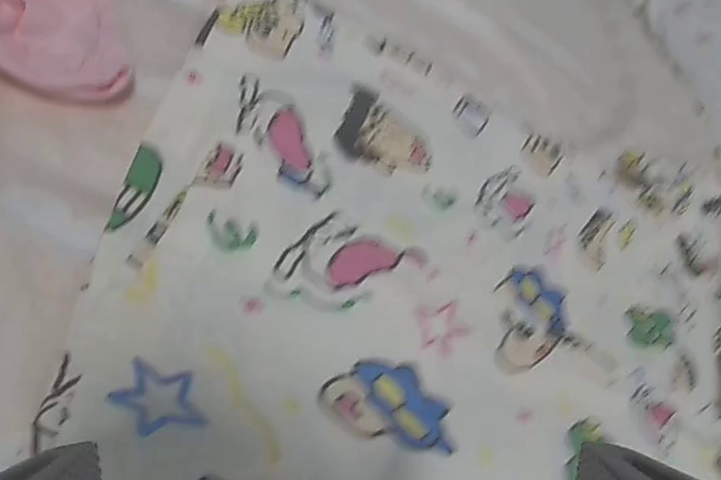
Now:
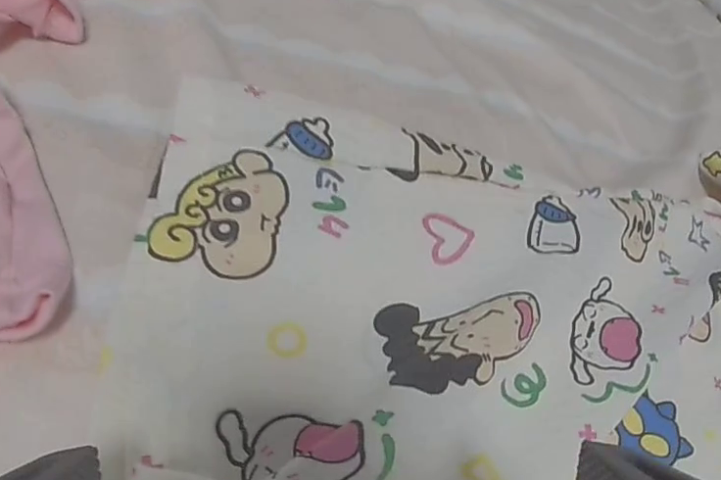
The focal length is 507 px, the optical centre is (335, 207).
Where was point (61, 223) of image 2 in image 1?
[130, 45]
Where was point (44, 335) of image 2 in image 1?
[112, 103]
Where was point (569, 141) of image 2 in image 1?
[505, 105]
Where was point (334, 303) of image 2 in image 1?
[312, 134]
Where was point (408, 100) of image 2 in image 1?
[385, 41]
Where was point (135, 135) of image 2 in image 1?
[187, 7]
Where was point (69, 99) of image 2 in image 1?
out of view
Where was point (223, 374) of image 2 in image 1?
[233, 149]
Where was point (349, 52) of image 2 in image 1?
out of view
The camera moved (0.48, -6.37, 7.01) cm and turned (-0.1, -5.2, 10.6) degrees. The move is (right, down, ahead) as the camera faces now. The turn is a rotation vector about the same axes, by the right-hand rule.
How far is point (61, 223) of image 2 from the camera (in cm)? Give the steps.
Match in image 1: (130, 45)
Lens distortion: too large to triangulate
Depth by eye ≈ 15.7 cm
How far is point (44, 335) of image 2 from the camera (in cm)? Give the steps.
Match in image 1: (112, 103)
Lens distortion: too large to triangulate
Depth by eye ≈ 13.5 cm
